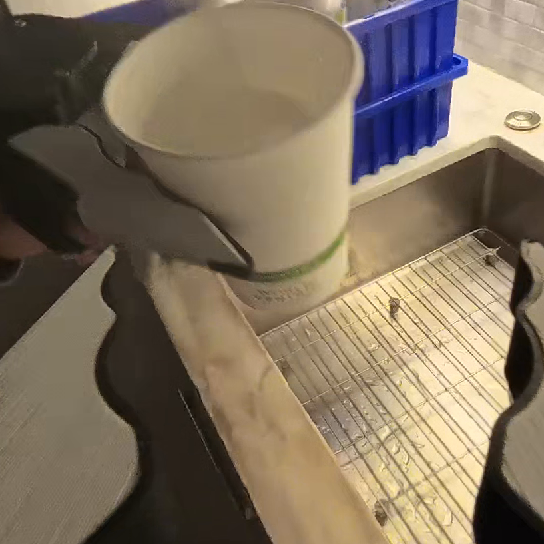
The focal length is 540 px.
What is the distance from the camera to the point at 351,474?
583 mm

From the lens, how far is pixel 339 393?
2.170 ft

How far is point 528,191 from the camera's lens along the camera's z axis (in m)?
0.691

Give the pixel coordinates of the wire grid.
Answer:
[402, 381]

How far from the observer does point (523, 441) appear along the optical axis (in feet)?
0.239

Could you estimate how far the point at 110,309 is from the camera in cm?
10.8
